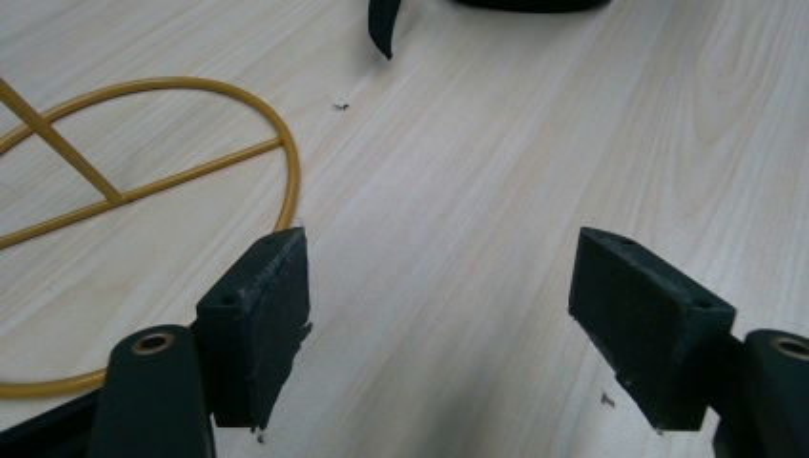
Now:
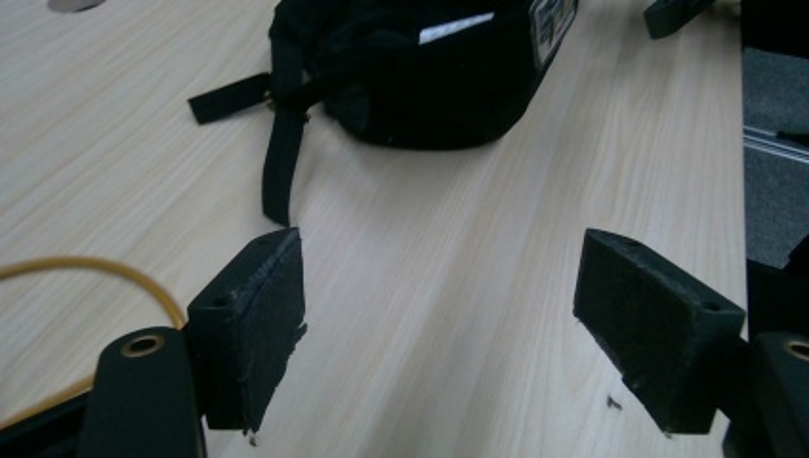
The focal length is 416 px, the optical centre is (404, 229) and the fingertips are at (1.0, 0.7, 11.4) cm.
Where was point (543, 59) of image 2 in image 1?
out of view
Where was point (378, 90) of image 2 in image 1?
out of view
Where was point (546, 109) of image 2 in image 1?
out of view
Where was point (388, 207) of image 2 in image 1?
[475, 71]
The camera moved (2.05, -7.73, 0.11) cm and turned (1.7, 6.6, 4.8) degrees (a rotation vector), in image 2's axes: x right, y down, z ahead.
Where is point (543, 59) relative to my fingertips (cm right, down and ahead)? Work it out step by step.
Same point in image 1: out of view, so can't triangulate
Depth ≈ 19.0 cm
Right of the camera = (x − centre x) × depth / focal length = (543 − 404) × 19.0 / 416 = 6.3 cm
Down from the camera = (y − centre y) × depth / focal length = (59 − 229) × 19.0 / 416 = -7.8 cm
Offset = (right, down, depth) − fingertips = (6.3, -7.8, 19.0) − (1.0, 0.7, 11.4) = (5.3, -8.5, 7.6) cm
If I closed now, would that point be between the fingertips? no
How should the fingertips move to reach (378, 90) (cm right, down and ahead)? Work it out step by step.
Same point in image 1: out of view, so can't triangulate
Depth ≈ 21.3 cm
Right of the camera = (x − centre x) × depth / focal length = (378 − 404) × 21.3 / 416 = -1.3 cm
Down from the camera = (y − centre y) × depth / focal length = (90 − 229) × 21.3 / 416 = -7.1 cm
Offset = (right, down, depth) − fingertips = (-1.3, -7.1, 21.3) − (1.0, 0.7, 11.4) = (-2.3, -7.8, 9.9) cm
If I closed now, would that point be between the fingertips? no
